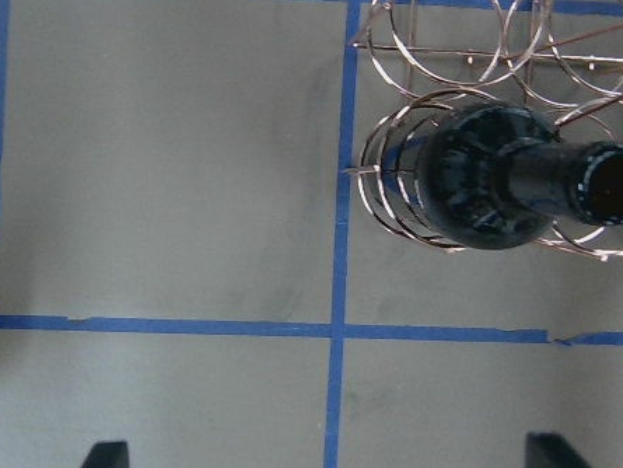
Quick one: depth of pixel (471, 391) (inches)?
The camera is 19.0 inches from pixel (471, 391).

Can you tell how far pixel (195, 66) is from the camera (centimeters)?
Approximately 44.7 centimeters.

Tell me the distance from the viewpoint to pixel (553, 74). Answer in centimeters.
47.4 centimeters from the camera.

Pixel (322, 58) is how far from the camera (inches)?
Depth: 18.0 inches.

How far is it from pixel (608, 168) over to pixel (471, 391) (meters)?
Around 0.301 meters.

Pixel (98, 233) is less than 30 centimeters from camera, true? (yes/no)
no

